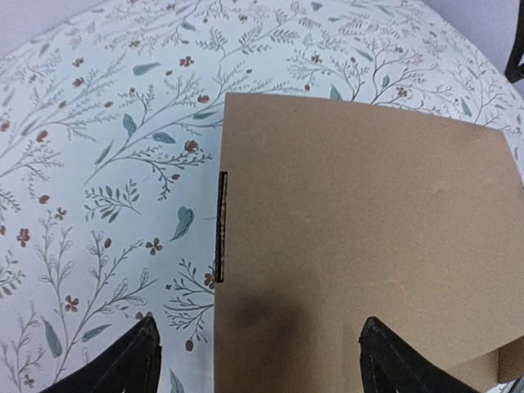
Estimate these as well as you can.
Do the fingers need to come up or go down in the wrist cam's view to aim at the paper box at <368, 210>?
Judging by the wrist camera, the tool tip reaches alignment with the paper box at <368, 210> by moving up.
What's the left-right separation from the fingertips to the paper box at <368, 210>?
The side offset from the fingertips to the paper box at <368, 210> works out to 2.4 in to the right.
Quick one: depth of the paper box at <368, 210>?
The distance from the camera to the paper box at <368, 210> is 5.9 in.
